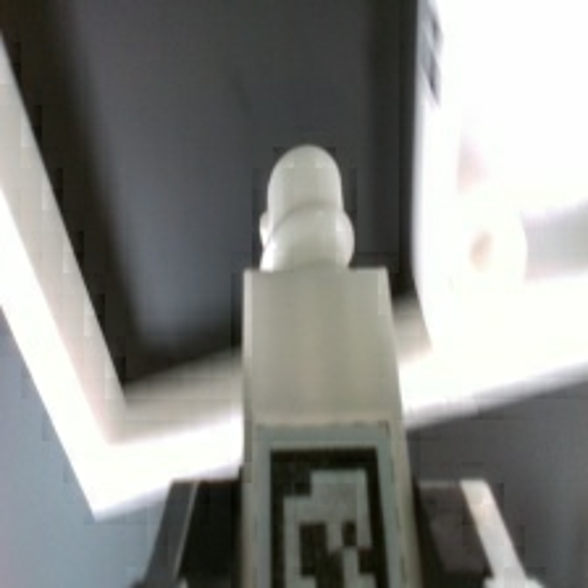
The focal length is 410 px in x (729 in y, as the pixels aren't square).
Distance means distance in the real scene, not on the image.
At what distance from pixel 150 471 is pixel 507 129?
0.709ft

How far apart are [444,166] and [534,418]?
0.16 m

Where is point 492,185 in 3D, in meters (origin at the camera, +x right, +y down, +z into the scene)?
(0.100, -0.030, 0.214)

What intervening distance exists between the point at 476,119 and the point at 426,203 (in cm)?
3.6

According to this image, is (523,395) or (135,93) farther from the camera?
(523,395)

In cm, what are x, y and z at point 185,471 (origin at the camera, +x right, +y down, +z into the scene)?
(-6.5, 5.9, 23.9)

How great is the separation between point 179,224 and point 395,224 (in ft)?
0.38

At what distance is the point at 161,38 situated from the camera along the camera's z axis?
0.19m

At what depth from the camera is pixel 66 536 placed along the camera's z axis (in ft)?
0.99

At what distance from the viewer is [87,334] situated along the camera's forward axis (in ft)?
0.73

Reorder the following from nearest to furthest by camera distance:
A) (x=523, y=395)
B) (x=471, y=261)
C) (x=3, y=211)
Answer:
(x=3, y=211) → (x=471, y=261) → (x=523, y=395)

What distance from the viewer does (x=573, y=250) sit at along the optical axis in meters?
0.22

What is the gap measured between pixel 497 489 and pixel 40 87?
31.4cm

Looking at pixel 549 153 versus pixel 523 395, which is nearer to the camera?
pixel 549 153

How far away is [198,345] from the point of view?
0.25m

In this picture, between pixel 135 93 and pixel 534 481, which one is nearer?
pixel 135 93

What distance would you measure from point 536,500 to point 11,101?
353mm

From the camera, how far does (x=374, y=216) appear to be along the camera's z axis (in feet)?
0.73

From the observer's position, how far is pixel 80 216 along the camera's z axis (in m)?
0.21

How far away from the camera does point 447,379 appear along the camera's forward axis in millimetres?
220

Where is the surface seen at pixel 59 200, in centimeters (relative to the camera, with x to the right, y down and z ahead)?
(-12.2, -2.5, 21.2)

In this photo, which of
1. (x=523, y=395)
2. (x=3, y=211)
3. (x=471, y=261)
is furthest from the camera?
(x=523, y=395)

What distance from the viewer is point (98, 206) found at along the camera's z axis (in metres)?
0.21
